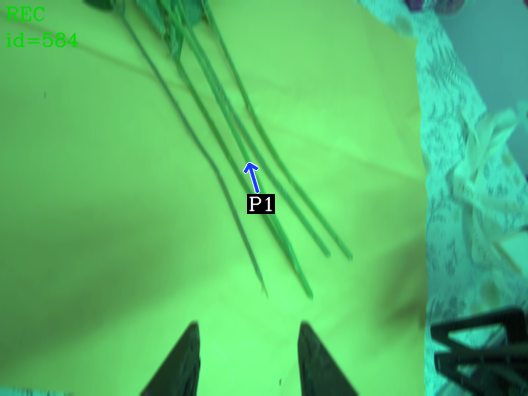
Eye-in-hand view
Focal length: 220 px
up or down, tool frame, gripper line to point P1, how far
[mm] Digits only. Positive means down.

-22

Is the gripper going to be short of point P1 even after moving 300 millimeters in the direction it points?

No

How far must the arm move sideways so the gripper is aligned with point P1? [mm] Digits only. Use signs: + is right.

2

